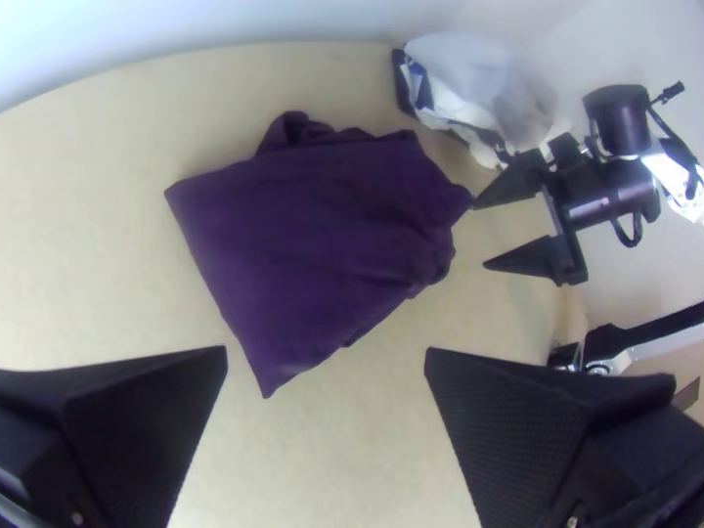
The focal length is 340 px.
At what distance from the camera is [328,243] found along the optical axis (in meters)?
0.261

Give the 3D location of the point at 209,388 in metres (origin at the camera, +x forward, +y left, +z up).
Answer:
(0.090, 0.042, -0.037)

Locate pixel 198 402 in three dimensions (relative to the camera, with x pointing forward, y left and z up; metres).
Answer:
(0.082, 0.043, -0.039)

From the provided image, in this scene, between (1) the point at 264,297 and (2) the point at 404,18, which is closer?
(1) the point at 264,297

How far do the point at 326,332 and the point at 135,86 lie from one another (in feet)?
1.050

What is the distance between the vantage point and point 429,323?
37.0 cm

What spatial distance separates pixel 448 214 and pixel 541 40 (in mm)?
879

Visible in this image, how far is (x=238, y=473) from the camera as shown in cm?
21.5

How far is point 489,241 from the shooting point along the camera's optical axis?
0.497 m

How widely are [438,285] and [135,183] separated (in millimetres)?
343

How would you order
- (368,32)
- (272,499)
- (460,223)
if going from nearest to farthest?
1. (272,499)
2. (460,223)
3. (368,32)

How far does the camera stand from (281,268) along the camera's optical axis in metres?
0.240

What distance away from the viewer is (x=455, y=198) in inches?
13.68

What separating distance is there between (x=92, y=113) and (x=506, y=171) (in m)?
0.436

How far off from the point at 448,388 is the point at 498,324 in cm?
39.5

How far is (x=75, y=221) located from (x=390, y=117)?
42.7 cm

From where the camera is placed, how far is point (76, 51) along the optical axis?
10.35 inches

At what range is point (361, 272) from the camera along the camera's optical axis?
27.0 centimetres

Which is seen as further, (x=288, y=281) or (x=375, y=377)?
(x=375, y=377)

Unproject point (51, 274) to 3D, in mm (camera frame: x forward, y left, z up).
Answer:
(183, 230, -7)

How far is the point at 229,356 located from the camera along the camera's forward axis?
24.5cm

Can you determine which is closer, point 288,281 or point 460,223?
point 288,281

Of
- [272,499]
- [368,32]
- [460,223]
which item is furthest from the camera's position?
[368,32]
